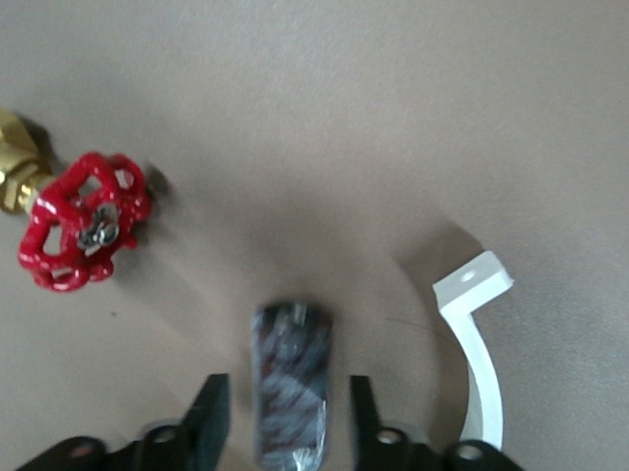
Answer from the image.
fingertips to the capacitor, full move in tool frame pls
(in cm) -> right 0.1, then up 0.9, then forward 0.4
fingertips to the red-wheeled brass valve, full move in tool frame pls
(in cm) -> left 6.2, then up 7.2, then back 1.8
